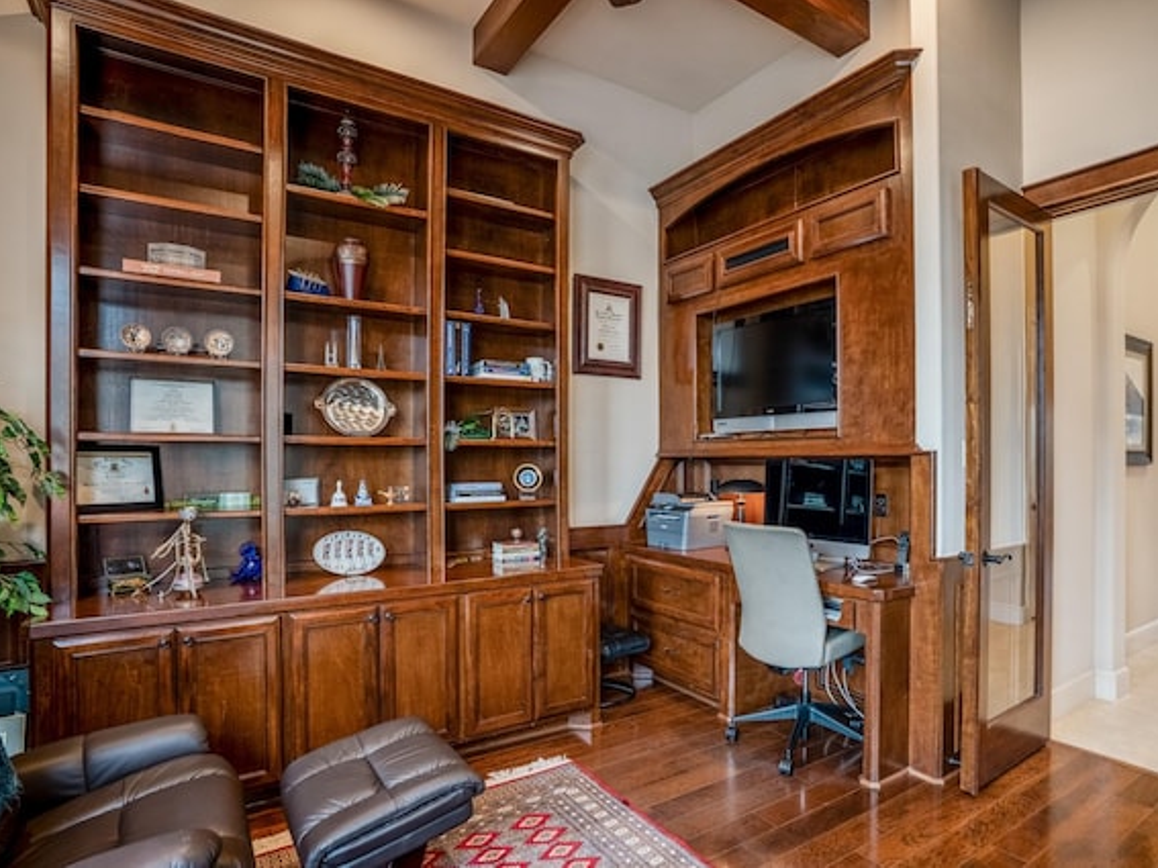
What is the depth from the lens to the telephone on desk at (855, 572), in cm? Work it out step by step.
Edge pixels: (814, 566), (896, 576)
Actual size parallel to the image plane: about 37.2 cm
Size in the image = sqrt((896 - 814)^2 + (576 - 566)^2) = 83 px
Focal length: about 670 px
Distance = focal length * actual size / size in the image = 670 * 37.2 / 83 = 300.3 cm
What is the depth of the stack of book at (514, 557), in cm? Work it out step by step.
Edge pixels: (491, 558), (544, 555)
Actual size parallel to the image plane: about 25.8 cm
Size in the image = sqrt((544 - 491)^2 + (558 - 555)^2) = 53 px
Distance = focal length * actual size / size in the image = 670 * 25.8 / 53 = 326.2 cm
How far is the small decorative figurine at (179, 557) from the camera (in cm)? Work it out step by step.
Edge pixels: (188, 505), (187, 597)
Actual size parallel to the image plane: about 36.1 cm
Size in the image = sqrt((188 - 187)^2 + (597 - 505)^2) = 92 px
Distance = focal length * actual size / size in the image = 670 * 36.1 / 92 = 262.9 cm
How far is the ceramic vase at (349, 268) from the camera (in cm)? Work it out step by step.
Edge pixels: (351, 237), (351, 300)
Actual size parallel to the image plane: about 28.2 cm
Size in the image = 300 - 237 = 63 px
Distance = focal length * actual size / size in the image = 670 * 28.2 / 63 = 299.9 cm
